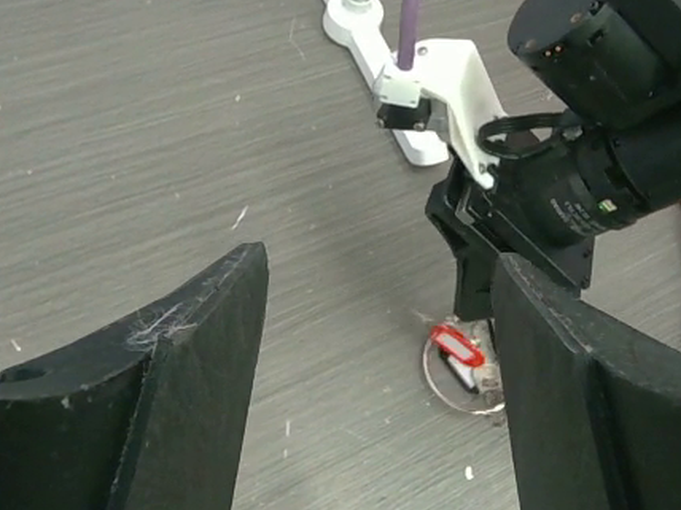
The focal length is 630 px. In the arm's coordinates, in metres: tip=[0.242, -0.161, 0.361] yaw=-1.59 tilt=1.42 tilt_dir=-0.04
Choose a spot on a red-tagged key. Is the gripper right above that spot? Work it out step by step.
Red-tagged key: pixel (444, 336)
Spot straight below the gripper: (300, 455)
Offset right in the image ≈ 0.107 m
Offset up in the image ≈ 0.092 m
Image right, in the arm's axes = (cos(yaw), sin(yaw)) = (cos(-1.59), sin(-1.59)) = (-0.019, -1.000)
Image up, in the arm's axes = (-sin(yaw), cos(yaw)) = (1.000, -0.019)
Move = offset right × image right + offset up × image up = 0.107 × (-0.019, -1.000) + 0.092 × (1.000, -0.019) = (0.090, -0.109) m
Target = tip + move = (0.242, -0.161) + (0.090, -0.109) = (0.332, -0.270) m
Length of the move = √(0.090² + (-0.109)²) = 0.141 m
Lined up (within 0.02 m)? 0.141 ≥ 0.02, so no
